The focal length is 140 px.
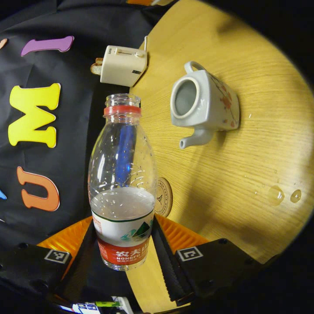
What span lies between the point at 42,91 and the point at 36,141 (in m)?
0.265

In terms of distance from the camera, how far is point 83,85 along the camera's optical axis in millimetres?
462

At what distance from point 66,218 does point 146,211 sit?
0.735m

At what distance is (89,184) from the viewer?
9.5 cm

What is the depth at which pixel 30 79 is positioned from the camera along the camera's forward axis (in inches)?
13.32

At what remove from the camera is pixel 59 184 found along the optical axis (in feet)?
1.692

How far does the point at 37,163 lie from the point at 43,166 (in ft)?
0.123

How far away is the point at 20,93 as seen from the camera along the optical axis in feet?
1.101

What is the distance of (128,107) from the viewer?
99 millimetres

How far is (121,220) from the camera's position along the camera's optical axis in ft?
0.293

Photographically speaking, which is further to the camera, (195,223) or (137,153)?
(195,223)

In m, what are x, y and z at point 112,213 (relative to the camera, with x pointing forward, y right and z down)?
(0.089, -0.030, 0.046)

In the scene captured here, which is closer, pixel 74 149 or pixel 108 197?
pixel 108 197

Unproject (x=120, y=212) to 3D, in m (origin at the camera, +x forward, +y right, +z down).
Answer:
(0.089, -0.024, 0.045)

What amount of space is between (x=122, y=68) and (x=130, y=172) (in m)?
0.424

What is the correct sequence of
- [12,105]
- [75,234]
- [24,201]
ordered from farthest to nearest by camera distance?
[24,201]
[12,105]
[75,234]

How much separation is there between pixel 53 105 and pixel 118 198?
1.954ft

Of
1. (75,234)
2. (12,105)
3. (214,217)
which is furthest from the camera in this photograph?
(12,105)

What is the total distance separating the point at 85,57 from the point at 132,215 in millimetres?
722

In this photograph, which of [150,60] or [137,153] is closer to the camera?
[137,153]

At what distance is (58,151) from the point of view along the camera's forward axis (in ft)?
1.593

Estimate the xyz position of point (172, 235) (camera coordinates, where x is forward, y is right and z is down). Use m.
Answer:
(0.096, 0.017, 0.071)

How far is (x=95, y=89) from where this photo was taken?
0.487 m
